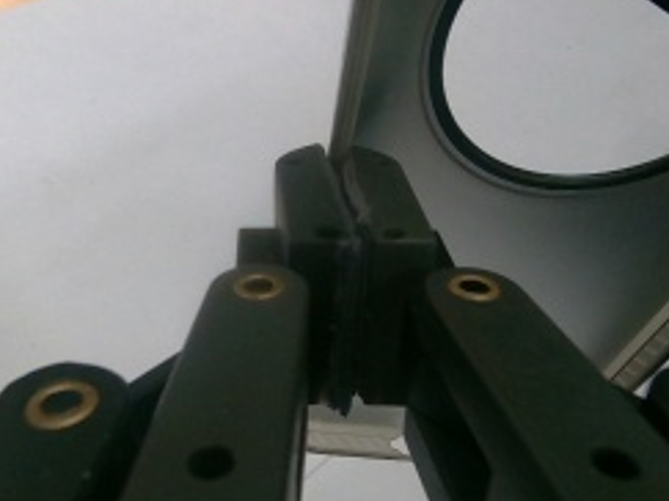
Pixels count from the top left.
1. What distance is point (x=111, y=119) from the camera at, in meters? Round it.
Close to 0.30 m.
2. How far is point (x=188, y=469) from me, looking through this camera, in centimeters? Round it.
Approximately 5 cm.
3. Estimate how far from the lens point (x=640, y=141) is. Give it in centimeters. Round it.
39 cm, roughly.
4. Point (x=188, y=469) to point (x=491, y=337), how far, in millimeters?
Estimated: 38 mm.
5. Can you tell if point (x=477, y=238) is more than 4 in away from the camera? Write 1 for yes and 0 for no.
1
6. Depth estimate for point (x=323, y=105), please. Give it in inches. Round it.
Somewhere near 13 in.
